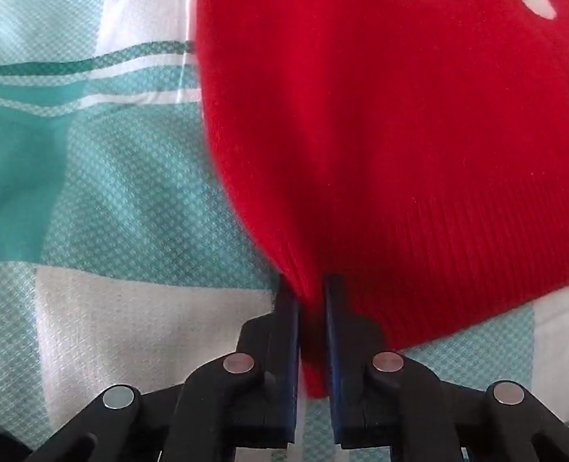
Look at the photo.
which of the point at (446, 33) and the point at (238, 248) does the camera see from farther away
the point at (446, 33)
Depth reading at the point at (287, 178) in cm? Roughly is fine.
around 12 centimetres
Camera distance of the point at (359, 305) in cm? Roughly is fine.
around 12 centimetres
